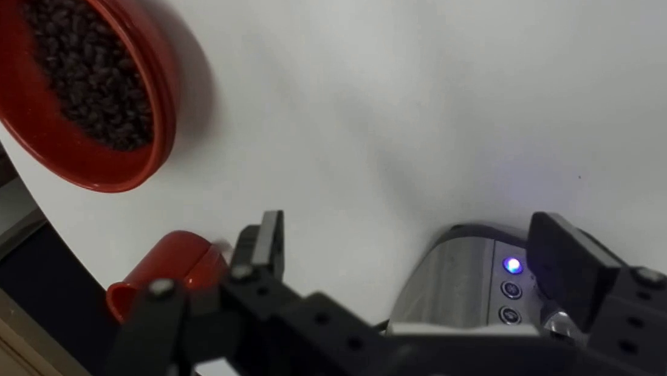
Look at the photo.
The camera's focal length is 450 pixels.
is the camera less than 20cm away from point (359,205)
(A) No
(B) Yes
A
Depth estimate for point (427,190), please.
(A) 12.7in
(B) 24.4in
A
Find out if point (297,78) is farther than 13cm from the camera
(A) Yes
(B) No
A
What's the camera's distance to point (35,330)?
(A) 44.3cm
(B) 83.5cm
B
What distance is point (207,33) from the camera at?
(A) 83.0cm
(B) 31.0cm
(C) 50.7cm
B
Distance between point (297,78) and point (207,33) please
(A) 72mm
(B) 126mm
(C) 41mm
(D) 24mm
A
